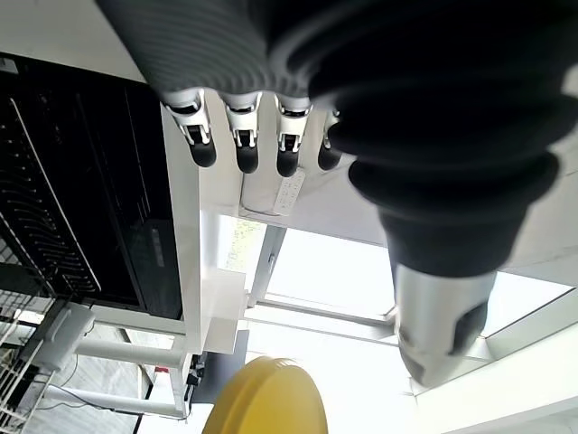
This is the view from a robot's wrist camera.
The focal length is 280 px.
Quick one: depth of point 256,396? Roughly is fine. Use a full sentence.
From the viewpoint of this photo, point 256,396 is 24 centimetres away.
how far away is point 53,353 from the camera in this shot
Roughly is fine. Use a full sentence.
The distance from the camera to point 53,353 is 49 centimetres.
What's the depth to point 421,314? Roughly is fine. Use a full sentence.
Relative to the camera, point 421,314 sits at a depth of 8 centimetres.
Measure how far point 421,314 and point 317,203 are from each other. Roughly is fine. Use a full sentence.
Measured point to point, point 421,314 and point 317,203 are 100 centimetres apart.
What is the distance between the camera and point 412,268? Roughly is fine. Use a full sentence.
From the lens, point 412,268 is about 7 centimetres away.
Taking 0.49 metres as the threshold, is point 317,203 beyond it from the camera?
Yes.
